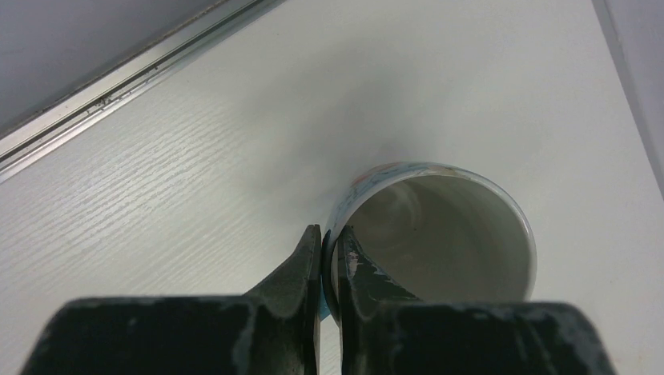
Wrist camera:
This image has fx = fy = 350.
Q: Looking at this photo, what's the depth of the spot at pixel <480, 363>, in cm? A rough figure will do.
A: 3 cm
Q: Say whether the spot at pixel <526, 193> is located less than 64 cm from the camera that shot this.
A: yes
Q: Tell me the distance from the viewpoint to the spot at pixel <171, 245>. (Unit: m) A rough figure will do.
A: 0.22 m
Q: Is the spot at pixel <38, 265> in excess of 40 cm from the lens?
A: no
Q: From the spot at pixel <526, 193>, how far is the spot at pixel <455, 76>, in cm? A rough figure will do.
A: 11 cm
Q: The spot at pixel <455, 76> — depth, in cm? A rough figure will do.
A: 24 cm
